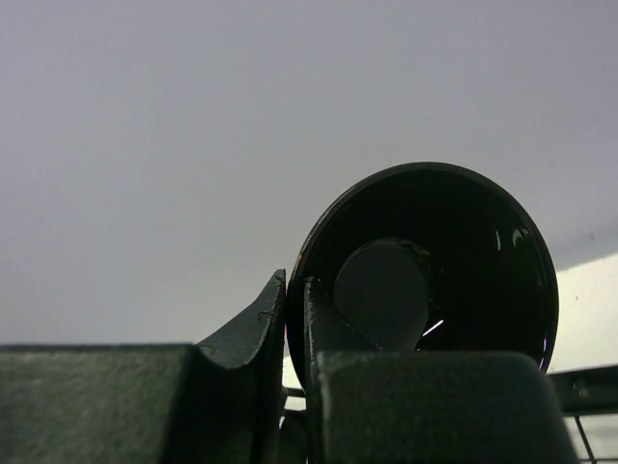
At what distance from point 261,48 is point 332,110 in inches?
3.50

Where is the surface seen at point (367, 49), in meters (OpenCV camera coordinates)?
(0.048, -0.171, 0.345)

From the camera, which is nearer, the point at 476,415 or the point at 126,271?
the point at 476,415

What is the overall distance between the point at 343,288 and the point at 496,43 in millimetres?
286

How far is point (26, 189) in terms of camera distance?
18.40 inches

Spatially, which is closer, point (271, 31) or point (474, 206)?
point (474, 206)

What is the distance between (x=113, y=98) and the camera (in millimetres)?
395

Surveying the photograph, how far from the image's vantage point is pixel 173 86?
0.381m

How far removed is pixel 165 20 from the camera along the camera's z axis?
1.153 feet

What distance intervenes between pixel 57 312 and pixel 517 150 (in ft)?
2.206

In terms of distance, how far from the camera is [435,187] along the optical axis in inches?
6.24

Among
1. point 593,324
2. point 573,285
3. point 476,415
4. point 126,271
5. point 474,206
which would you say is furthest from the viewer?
point 126,271

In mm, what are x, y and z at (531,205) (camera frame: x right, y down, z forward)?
(235, -32, 406)

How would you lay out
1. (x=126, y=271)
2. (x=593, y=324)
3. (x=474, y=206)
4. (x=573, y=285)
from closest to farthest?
(x=474, y=206), (x=593, y=324), (x=573, y=285), (x=126, y=271)

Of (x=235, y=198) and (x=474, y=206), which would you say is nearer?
(x=474, y=206)

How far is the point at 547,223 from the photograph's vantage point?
415 mm

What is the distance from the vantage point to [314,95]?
371mm

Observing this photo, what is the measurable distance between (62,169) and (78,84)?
0.111 meters

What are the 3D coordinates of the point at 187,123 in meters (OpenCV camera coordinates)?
(-0.136, -0.119, 0.400)

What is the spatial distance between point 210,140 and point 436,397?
41.0 centimetres

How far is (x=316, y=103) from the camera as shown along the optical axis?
14.79 inches

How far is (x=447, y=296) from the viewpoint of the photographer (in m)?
0.187

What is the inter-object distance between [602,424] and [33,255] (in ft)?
2.168
